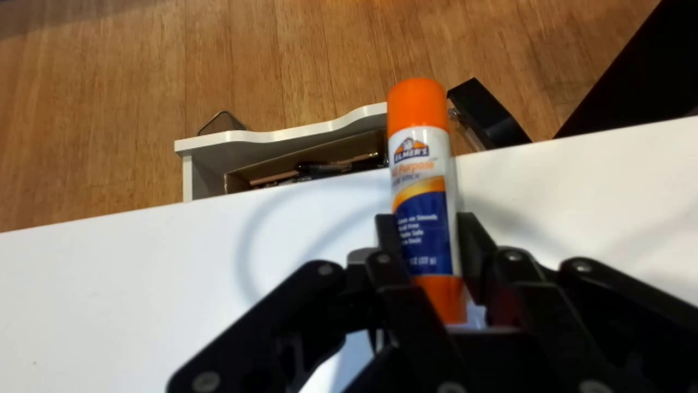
How far back from the lens is the spot at (204, 117)?
Answer:
110.7 centimetres
What's the z-distance of the spot at (165, 93) from the camera?
Answer:
114.6 centimetres
Quick one: depth of the spot at (679, 206)?
Answer:
17.2 centimetres
Say the depth of the spot at (103, 24).
Answer:
126.0 centimetres
